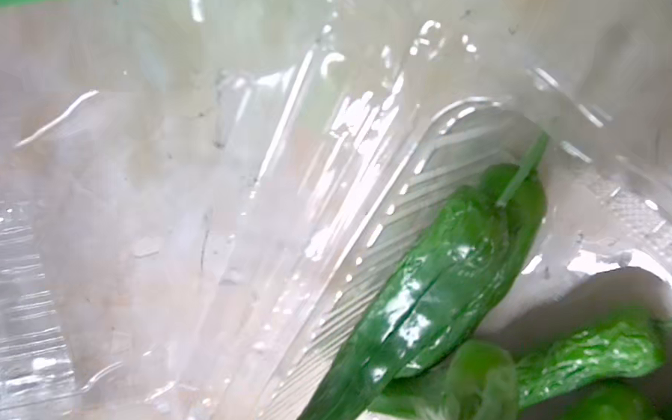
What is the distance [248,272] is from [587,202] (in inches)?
5.79

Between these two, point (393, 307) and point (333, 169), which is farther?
point (333, 169)

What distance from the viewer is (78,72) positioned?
10.41 inches

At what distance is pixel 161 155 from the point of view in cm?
24.5

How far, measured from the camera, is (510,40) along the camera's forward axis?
0.138m

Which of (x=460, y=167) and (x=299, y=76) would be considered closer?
(x=460, y=167)

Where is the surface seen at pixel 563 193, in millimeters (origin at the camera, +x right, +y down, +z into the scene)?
(68, -5, 141)

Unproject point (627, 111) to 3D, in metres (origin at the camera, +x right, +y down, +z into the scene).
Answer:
(0.079, -0.025, 0.126)

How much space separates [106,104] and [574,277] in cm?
22.2

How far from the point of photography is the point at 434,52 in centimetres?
15.3

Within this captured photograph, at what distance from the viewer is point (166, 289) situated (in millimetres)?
271

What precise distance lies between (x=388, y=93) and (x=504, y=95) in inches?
1.56

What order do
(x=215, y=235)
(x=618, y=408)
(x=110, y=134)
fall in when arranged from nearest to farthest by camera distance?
(x=618, y=408) → (x=215, y=235) → (x=110, y=134)

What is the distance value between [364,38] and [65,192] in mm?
212

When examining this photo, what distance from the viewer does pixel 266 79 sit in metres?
0.195

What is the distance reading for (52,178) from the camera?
0.305 m

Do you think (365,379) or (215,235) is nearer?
(365,379)

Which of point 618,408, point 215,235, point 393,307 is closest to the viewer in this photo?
point 618,408

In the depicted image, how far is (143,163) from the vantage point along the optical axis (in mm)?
254

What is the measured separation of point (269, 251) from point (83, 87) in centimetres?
12.7

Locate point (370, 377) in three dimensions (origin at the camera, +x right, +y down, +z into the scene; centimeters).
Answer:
(1.2, 4.7, 15.3)

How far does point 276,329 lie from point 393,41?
0.428 ft

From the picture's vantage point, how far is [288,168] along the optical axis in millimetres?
201
